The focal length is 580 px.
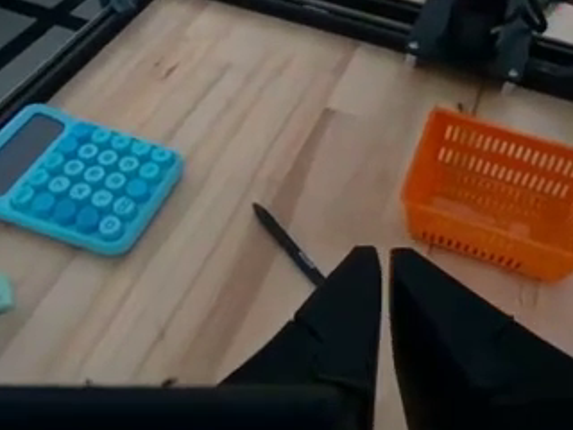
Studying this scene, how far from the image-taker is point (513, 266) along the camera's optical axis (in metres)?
0.45

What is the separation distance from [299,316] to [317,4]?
64.0cm

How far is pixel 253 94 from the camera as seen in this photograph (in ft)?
1.92

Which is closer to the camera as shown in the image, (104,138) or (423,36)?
(104,138)

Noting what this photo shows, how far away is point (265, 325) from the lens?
0.43 metres

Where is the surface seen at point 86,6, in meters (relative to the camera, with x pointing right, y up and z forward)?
(-0.713, 0.751, 2.110)

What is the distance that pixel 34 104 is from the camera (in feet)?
1.75

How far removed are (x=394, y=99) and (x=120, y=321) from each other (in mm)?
334

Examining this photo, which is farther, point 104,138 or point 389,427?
point 104,138

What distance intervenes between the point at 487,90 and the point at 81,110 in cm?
41.0

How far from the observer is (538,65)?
22.92 inches

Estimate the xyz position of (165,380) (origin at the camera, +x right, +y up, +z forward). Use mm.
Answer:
(-81, -112, 411)

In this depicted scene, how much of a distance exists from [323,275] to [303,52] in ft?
0.93

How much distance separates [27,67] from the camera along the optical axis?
190.4 centimetres

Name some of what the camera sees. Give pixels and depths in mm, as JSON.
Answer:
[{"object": "black pen", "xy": [289, 242], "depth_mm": 471}, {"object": "blue calculator", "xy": [70, 176], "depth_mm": 486}]

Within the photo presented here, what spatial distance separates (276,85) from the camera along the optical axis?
59.3cm

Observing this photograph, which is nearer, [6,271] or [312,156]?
[6,271]

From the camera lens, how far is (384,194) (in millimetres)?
508
